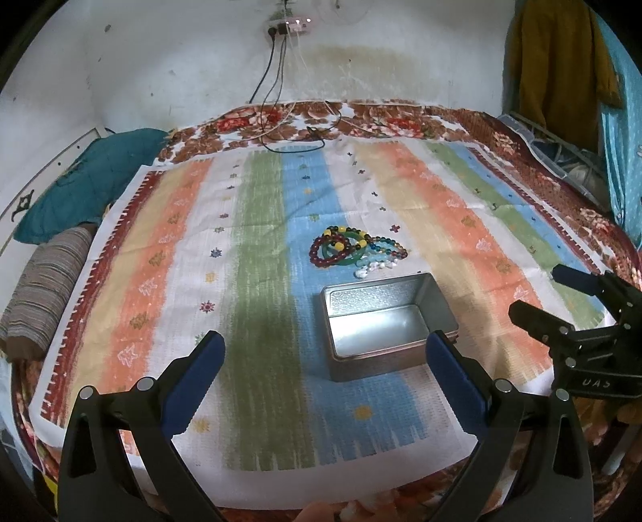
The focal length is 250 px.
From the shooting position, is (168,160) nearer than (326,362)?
No

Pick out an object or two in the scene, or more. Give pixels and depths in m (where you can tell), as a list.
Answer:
- striped cloth (261, 249): 0.412 m
- bracelets (355, 250)
- clear beads (375, 266)

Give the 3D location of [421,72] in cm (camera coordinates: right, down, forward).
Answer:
(43.5, -87.6, 80.4)

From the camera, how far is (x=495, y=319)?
0.305 metres

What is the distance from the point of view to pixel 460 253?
40.5 cm

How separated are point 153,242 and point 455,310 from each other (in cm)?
56.9

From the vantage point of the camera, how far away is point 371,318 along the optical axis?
0.319m

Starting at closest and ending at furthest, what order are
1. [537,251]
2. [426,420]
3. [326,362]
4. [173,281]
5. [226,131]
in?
[426,420], [326,362], [173,281], [537,251], [226,131]

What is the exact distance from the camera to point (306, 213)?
476 millimetres

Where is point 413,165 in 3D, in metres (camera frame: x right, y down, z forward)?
(0.253, -0.288, 0.639)

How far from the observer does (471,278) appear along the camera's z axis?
36.2 centimetres

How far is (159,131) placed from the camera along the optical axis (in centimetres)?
73.8

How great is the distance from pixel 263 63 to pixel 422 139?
0.703 metres

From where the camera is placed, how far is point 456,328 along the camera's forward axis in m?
0.234

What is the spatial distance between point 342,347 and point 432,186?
47.4 cm

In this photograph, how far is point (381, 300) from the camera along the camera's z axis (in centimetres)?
31.2

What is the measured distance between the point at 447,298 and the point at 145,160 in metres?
0.992

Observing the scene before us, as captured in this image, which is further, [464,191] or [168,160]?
[168,160]
